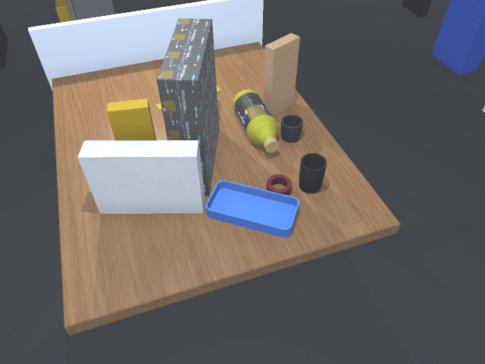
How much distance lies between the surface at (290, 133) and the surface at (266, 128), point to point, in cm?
6.3

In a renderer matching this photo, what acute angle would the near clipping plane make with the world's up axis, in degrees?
46

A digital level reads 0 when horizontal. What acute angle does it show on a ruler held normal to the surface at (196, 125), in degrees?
0

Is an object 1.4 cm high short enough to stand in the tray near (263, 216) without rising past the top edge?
Yep.

